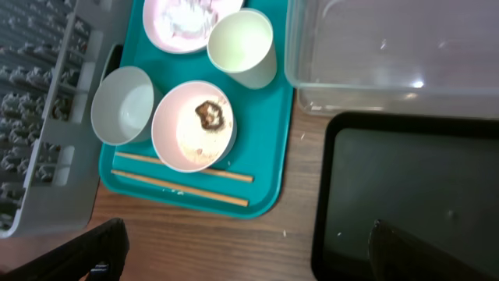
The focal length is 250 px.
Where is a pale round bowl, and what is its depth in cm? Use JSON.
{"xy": [127, 97], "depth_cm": 42.6}
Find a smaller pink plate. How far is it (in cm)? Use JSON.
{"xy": [174, 44], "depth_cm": 41.2}
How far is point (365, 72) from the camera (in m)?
0.313
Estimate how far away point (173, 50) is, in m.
0.402
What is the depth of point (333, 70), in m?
0.326
